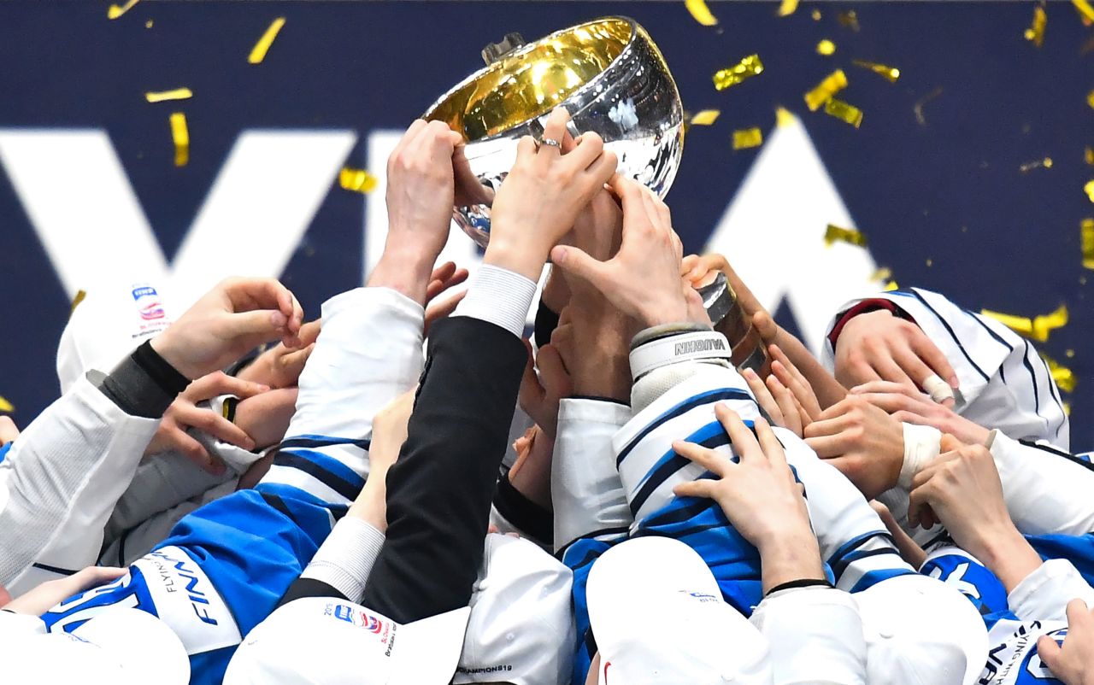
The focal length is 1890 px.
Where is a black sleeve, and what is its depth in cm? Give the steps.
Location: (448, 470)
Opposite edges: (408, 621), (485, 321)
Size in pixels = √((485 - 408)² + (621 - 321)²) = 310 px
Actual size ≈ 28.5 cm
Depth = focal length × actual size / size in pixels = 1890 × 28.5 / 310 = 173.8 cm
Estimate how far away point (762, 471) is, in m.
1.762
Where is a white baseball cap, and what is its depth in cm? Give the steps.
Location: (109, 327)
Opposite edges: (57, 368), (161, 286)
Size in pixels = √((161 - 57)² + (368 - 286)²) = 132 px
Actual size ≈ 16.2 cm
Depth = focal length × actual size / size in pixels = 1890 × 16.2 / 132 = 232.0 cm
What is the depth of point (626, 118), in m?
1.918
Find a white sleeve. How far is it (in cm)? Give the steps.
Location: (983, 366)
Opposite edges: (871, 296), (1067, 431)
Size in pixels = √((1067 - 871)² + (431 - 296)²) = 238 px
Actual size ≈ 29.8 cm
Depth = focal length × actual size / size in pixels = 1890 × 29.8 / 238 = 236.6 cm
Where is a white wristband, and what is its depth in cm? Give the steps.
Location: (677, 351)
Opposite edges: (630, 360), (726, 341)
Size in pixels = √((726 - 630)² + (360 - 341)²) = 98 px
Actual size ≈ 9.5 cm
Depth = focal length × actual size / size in pixels = 1890 × 9.5 / 98 = 183.2 cm
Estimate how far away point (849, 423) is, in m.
2.026
